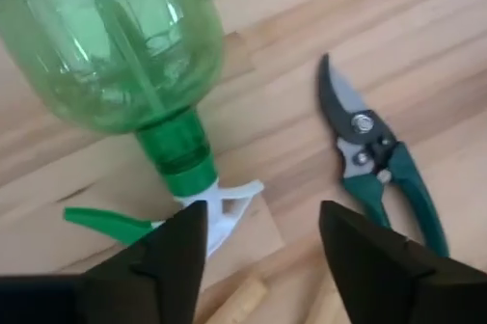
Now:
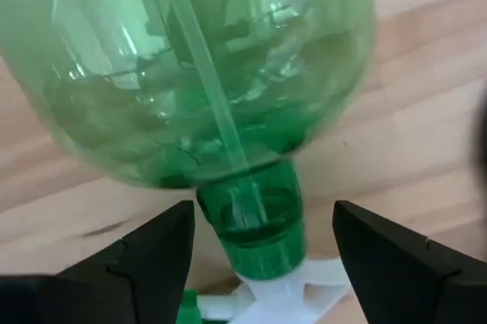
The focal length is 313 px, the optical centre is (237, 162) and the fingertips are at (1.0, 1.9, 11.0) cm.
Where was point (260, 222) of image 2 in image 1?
[180, 152]
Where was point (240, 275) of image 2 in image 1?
[175, 196]
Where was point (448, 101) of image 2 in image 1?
[297, 74]
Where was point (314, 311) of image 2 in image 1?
[232, 219]
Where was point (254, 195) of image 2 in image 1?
[173, 134]
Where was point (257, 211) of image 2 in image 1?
[177, 145]
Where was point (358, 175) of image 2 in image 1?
[246, 131]
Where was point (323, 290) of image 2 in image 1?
[235, 203]
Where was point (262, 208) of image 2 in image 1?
[180, 143]
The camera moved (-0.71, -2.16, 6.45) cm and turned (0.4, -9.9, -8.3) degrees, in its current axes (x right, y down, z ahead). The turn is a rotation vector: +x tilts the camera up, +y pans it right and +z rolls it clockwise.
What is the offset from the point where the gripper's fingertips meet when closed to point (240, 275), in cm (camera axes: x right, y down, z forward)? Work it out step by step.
In image 1: (175, 196)
Lens distortion: small
With the camera's turn undone = (175, 196) rotated by (-0.4, 9.9, 8.3) degrees = (225, 192)
Shift in y = 192 - 275 = -83 px
Pixels from centre = 192 - 162 = 30 px
Depth = (focal length * move down - pixels from centre * move ahead) / shift = (313 * (-2.16) - 30 * 6.45) / (-83) = (-676.08 - 193.5) / (-83) = -869.58 / (-83) = 10.5 cm
Right of the camera = (x - centre x) * depth / focal length = (240 - 237) * 10.5 / 313 = 0.1 cm
Down from the camera = (y - centre y) * depth / focal length = (275 - 162) * 10.5 / 313 = 3.8 cm
Offset = (right, down, depth) - fingertips = (0.1, 3.8, 10.5) - (1.0, 1.9, 11.0) = (-0.9, 1.9, -0.5) cm
Between the fingers? maybe
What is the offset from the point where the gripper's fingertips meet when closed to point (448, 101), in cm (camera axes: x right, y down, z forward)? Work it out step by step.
In image 1: (297, 74)
Lens distortion: small
With the camera's turn undone = (297, 74) rotated by (-0.4, 9.9, 8.3) degrees = (368, 86)
Shift in x = 368 - 448 = -80 px
Pixels from centre = 368 - 237 = 131 px
Depth = (focal length * move right - pixels from centre * move ahead) / shift = (313 * (-0.71) - 131 * 6.45) / (-80) = (-222.23 - 844.95) / (-80) = -1067.18 / (-80) = 13.3 cm
Right of the camera = (x - centre x) * depth / focal length = (448 - 237) * 13.3 / 313 = 9.0 cm
Down from the camera = (y - centre y) * depth / focal length = (101 - 162) * 13.3 / 313 = -2.6 cm
Offset = (right, down, depth) - fingertips = (9.0, -2.6, 13.3) - (1.0, 1.9, 11.0) = (8.0, -4.5, 2.3) cm
Between the fingers? no
